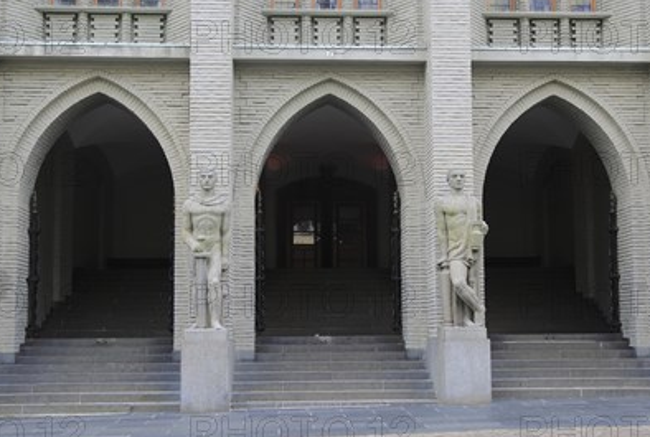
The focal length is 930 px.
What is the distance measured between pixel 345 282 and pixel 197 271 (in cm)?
881

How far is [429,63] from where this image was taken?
52.3 ft

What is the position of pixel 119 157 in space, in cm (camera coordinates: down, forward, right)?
(-163, 2484, -547)

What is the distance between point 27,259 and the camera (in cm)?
1652

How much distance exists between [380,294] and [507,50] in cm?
769

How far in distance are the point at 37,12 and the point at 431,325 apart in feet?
29.5

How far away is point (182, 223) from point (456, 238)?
4.56m

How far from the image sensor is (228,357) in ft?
46.9

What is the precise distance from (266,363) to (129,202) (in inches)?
480

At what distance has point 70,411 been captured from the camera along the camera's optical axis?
47.1 ft

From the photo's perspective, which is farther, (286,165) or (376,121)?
(286,165)

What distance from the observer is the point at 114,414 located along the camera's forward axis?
46.4 ft

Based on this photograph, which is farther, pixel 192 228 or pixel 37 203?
pixel 37 203

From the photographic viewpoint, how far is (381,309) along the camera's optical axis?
20.9 m

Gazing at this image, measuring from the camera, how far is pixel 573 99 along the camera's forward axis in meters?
16.8

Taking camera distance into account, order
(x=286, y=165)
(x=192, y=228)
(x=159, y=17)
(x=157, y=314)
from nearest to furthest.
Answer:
(x=192, y=228)
(x=159, y=17)
(x=157, y=314)
(x=286, y=165)

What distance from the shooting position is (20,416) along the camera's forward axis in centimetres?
1426

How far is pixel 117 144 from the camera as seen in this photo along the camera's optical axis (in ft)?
77.0

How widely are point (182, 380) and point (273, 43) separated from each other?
248 inches

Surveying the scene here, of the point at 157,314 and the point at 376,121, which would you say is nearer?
the point at 376,121

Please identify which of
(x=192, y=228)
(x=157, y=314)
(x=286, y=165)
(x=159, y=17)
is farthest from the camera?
(x=286, y=165)

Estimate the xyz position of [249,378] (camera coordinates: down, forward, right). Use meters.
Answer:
(2.65, 15.38, -1.24)

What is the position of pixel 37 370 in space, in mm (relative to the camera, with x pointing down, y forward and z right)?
(2516, 15499, -4769)
